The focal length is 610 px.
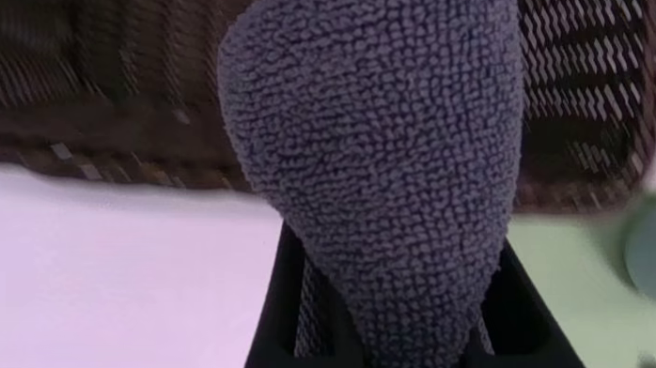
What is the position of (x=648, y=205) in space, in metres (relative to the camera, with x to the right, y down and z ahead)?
(0.202, 0.013, 0.377)

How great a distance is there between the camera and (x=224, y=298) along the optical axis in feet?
1.04

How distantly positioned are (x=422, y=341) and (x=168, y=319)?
248 millimetres

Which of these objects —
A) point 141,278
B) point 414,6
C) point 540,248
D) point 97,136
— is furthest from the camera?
point 540,248

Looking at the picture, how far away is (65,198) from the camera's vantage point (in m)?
0.30

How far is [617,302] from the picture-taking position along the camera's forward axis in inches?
14.49

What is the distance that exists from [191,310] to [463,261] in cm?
25.2

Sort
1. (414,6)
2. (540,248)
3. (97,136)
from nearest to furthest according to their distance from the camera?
(414,6)
(97,136)
(540,248)

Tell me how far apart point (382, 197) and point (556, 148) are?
247 millimetres

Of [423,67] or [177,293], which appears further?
[177,293]

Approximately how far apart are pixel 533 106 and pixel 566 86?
23mm

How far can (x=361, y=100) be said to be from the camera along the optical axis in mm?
77

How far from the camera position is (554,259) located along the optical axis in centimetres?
36.1

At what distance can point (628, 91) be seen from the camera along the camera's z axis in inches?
10.89

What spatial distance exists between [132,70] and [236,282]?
12.1 cm

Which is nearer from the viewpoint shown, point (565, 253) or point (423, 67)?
point (423, 67)

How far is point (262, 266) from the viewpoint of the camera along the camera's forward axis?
32.3 cm

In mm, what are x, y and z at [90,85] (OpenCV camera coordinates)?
(-118, -49, 302)

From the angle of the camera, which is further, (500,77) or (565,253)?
(565,253)

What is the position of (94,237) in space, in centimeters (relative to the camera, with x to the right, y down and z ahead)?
(-11.7, 2.7, 30.5)

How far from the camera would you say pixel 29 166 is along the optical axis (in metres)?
0.21

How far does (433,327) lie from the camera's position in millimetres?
85
